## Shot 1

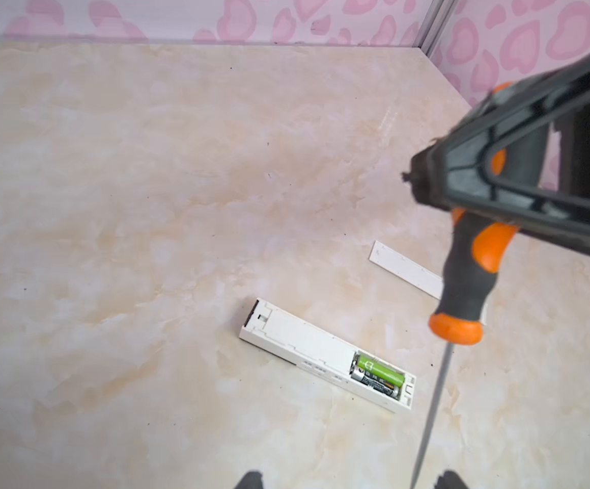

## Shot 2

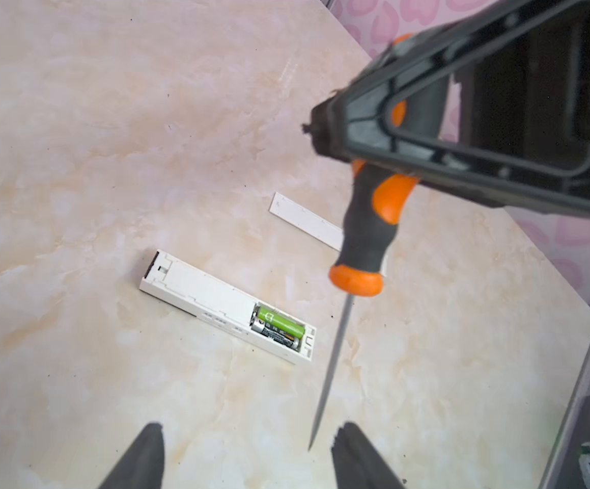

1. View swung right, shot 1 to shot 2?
yes
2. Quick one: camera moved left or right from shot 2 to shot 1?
left
